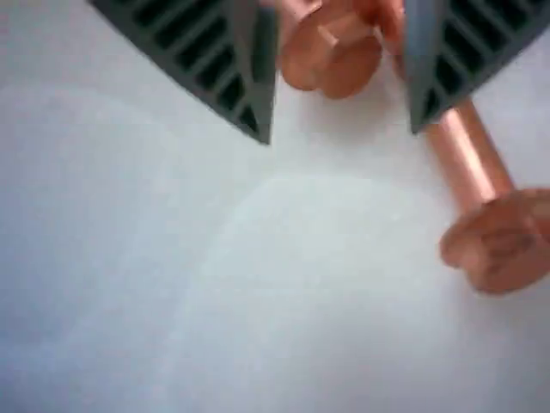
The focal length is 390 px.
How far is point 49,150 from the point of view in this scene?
0.518 feet

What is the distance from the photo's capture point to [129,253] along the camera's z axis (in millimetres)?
172
